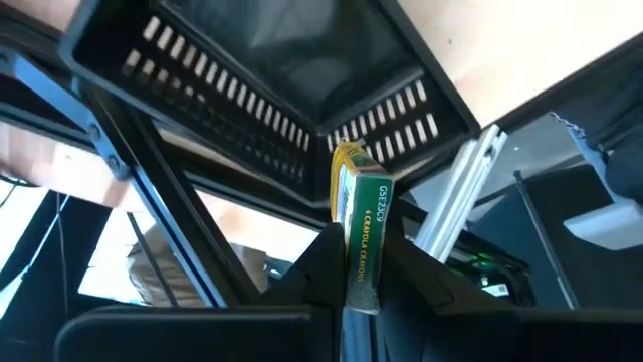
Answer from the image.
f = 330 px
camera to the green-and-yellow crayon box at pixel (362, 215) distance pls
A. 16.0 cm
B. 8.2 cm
B.
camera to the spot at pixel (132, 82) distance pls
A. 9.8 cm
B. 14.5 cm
B.
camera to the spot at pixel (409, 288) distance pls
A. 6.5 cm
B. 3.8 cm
A.
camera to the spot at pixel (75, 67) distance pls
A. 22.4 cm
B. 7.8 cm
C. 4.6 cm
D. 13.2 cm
D.
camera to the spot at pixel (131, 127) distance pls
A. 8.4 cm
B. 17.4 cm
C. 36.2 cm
B.
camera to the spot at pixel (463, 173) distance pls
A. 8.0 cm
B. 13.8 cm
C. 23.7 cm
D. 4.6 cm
C.
